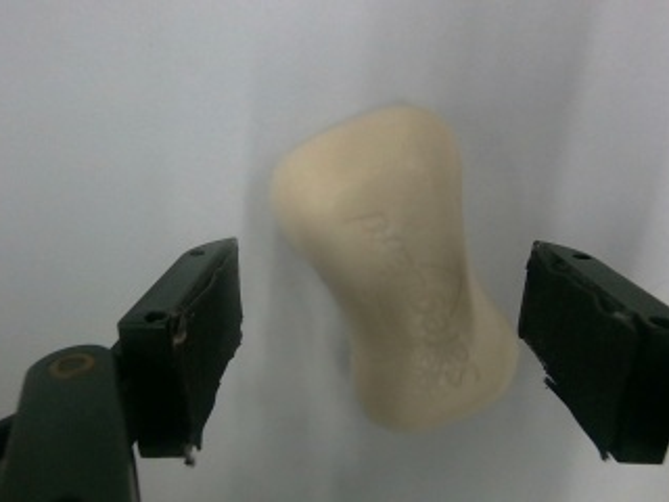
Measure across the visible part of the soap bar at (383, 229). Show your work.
Actual size ≈ 8.8 cm
Opposite edges: (345, 122), (452, 419)
Size in pixels = sqrt((452 - 345)^2 + (419 - 122)^2) = 316 px
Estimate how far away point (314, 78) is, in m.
0.13
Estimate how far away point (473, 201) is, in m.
0.14
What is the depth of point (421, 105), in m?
0.14
